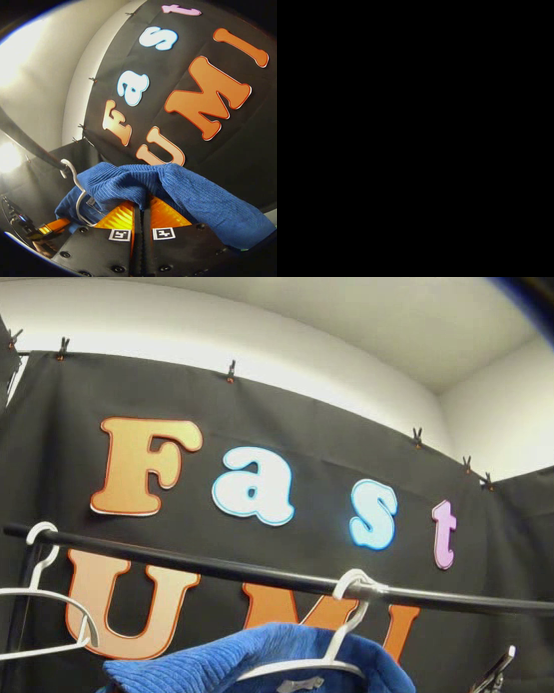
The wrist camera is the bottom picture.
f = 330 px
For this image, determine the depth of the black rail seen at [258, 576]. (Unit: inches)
Somewhere near 10.9 in.
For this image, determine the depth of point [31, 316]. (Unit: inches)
Somewhere near 33.8 in.
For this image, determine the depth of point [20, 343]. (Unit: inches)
Somewhere near 31.2 in.
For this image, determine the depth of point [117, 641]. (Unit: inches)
Somewhere near 23.1 in.
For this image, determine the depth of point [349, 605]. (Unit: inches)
Somewhere near 32.7 in.
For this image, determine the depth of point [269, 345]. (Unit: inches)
Somewhere near 50.4 in.
